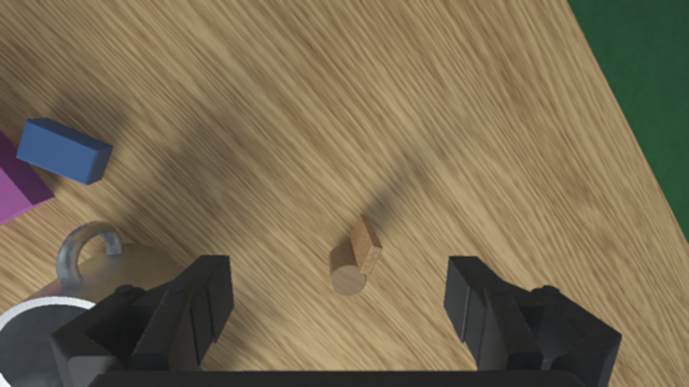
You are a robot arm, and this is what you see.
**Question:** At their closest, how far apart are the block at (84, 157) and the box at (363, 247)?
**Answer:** 181 mm

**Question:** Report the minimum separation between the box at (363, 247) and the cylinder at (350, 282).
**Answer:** 7 mm

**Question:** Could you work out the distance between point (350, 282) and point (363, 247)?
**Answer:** 34 mm

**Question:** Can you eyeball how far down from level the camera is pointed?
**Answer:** 73°

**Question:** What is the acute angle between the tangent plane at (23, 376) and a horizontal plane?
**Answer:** 89°

